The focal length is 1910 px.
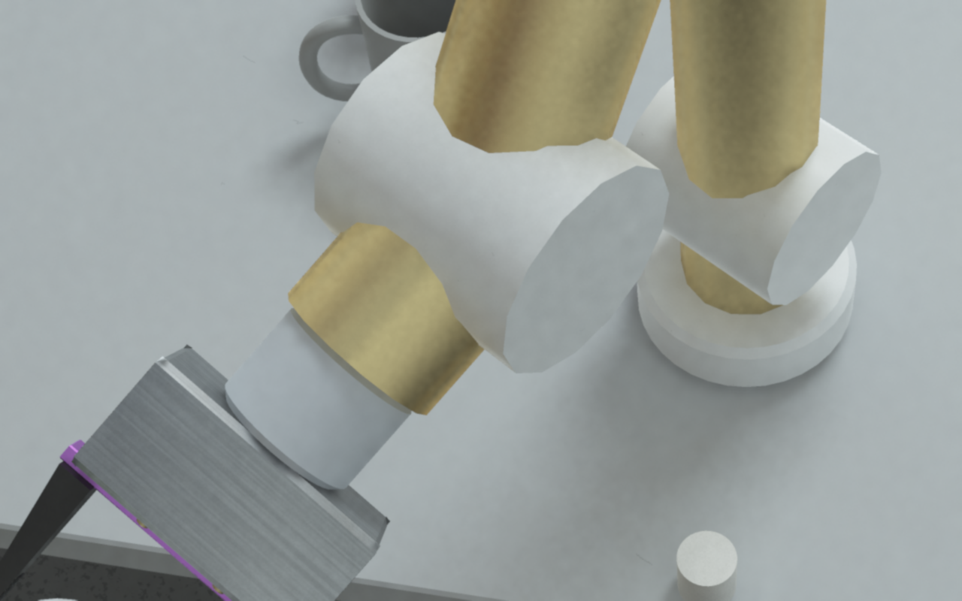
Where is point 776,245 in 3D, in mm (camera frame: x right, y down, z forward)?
(130, -24, 839)

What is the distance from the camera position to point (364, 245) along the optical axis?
25.01 inches

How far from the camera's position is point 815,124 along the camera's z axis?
0.828 m

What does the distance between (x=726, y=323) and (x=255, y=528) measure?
13.94 inches

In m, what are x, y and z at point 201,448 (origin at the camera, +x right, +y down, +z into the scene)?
(-0.094, 0.049, 0.639)

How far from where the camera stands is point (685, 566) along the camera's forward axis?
87.0 cm

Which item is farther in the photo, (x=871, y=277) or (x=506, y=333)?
(x=871, y=277)

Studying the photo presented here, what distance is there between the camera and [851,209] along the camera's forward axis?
880 mm

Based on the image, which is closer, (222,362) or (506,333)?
(506,333)

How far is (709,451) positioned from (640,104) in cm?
21.8

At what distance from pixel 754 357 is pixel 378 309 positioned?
337mm

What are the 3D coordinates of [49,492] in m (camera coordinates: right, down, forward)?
(-0.148, 0.066, 0.655)

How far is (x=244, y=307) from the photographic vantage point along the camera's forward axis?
1.004 metres

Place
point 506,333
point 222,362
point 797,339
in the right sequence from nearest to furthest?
point 506,333 < point 797,339 < point 222,362

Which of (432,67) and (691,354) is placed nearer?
(432,67)

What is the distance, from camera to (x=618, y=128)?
3.417ft

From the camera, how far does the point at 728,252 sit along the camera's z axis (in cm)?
86.1

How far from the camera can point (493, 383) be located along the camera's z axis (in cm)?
96.4

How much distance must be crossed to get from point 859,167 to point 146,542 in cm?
38.7

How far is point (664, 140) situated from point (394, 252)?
26.6 centimetres

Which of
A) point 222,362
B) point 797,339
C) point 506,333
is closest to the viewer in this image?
point 506,333

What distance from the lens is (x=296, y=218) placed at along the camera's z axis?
1031mm

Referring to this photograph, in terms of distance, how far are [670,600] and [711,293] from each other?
5.87 inches
